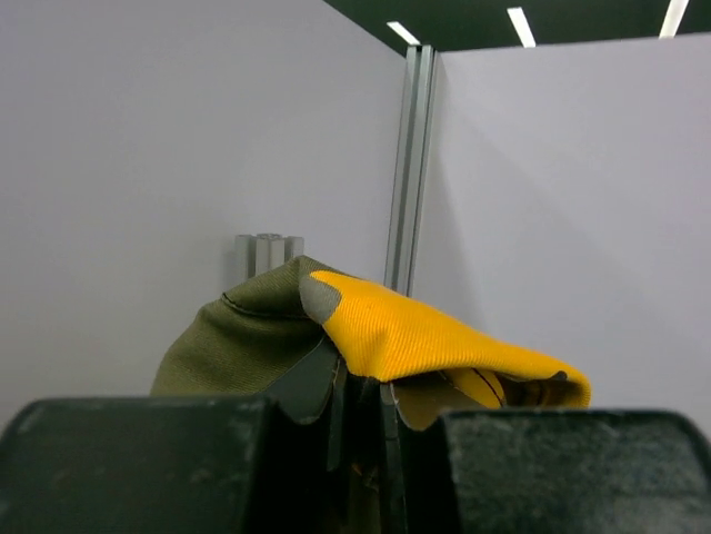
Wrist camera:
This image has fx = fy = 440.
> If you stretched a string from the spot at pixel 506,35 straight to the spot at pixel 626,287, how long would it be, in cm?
289.8
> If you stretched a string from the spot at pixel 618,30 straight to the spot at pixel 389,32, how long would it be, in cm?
142.4
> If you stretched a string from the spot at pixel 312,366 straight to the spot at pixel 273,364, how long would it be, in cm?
5.9
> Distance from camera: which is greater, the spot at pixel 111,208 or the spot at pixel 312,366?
spot at pixel 111,208
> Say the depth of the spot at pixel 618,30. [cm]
266.8
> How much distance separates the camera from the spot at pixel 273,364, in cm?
15.0
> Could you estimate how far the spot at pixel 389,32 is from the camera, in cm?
281.1
